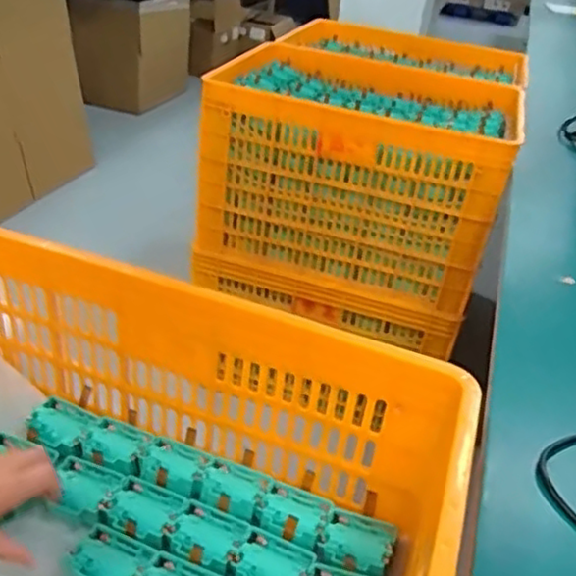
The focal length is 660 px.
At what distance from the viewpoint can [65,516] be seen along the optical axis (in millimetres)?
702

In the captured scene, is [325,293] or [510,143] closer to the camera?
[510,143]

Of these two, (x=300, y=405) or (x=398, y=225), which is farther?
(x=398, y=225)

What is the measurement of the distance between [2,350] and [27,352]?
0.067 metres

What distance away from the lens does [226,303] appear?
2.196ft

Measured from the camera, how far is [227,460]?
30.58 inches

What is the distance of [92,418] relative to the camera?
812 mm

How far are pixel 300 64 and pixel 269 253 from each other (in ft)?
1.799

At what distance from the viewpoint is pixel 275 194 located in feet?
4.834

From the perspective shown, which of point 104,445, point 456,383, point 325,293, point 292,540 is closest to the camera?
point 456,383

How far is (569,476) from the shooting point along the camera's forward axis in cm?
61.8

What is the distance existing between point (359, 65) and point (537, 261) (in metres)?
0.784

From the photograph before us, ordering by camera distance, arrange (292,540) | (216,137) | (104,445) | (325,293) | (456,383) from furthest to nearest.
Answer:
(325,293), (216,137), (104,445), (292,540), (456,383)

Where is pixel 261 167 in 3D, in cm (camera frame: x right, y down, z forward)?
(-5.8, -26.3, 144.1)

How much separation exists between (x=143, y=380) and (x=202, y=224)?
83.2 cm

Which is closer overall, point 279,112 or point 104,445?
point 104,445

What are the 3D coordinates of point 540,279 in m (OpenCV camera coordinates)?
(0.488, -0.017, 1.290)

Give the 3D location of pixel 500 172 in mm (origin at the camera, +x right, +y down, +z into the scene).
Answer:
(411, -224, 1288)

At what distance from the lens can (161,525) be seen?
68.7cm

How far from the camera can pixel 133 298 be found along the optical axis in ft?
2.321

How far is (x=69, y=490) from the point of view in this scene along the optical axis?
720mm

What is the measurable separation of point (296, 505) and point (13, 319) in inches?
16.66

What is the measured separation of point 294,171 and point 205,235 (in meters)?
0.281
